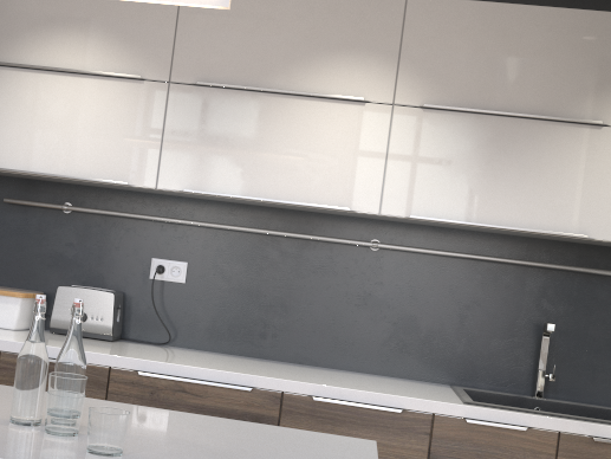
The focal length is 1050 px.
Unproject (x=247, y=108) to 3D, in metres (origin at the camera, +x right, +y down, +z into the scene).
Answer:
(-0.21, -0.44, 3.85)

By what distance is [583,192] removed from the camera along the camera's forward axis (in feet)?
12.4

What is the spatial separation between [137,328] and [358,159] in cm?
113

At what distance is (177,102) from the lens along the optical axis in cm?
386

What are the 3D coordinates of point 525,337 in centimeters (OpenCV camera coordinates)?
(83, 41, 409)

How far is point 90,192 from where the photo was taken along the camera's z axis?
4.19m

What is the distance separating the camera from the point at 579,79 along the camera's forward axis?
3798mm

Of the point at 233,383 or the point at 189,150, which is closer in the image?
the point at 233,383

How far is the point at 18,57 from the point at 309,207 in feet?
4.07

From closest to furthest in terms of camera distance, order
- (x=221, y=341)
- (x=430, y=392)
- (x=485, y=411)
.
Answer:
(x=485, y=411)
(x=430, y=392)
(x=221, y=341)

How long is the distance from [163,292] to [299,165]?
31.5 inches

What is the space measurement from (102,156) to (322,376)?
45.2 inches

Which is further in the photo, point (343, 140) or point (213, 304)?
point (213, 304)

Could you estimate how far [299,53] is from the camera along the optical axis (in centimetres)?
385

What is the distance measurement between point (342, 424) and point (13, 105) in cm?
170

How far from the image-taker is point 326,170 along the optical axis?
3.83m

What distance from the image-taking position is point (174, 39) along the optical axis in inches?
153

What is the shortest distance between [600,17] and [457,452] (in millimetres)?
1589

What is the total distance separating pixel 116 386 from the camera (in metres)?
3.55

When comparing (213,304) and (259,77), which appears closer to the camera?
(259,77)

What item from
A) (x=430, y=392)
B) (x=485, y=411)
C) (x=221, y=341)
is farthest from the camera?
(x=221, y=341)

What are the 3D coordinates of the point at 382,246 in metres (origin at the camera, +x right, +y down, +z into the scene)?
(0.29, 0.07, 4.08)

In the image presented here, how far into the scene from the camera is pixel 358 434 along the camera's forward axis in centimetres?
351
